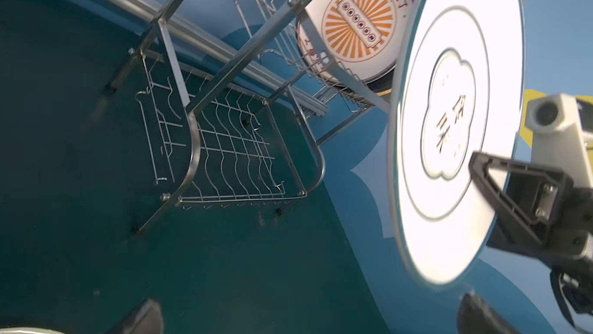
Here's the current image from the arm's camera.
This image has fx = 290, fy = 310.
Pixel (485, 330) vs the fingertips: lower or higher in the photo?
lower
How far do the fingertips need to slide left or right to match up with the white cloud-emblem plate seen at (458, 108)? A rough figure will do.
right: 10cm
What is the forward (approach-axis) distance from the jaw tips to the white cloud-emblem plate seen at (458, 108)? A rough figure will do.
12cm
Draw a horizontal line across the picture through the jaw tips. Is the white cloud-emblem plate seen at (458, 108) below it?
no
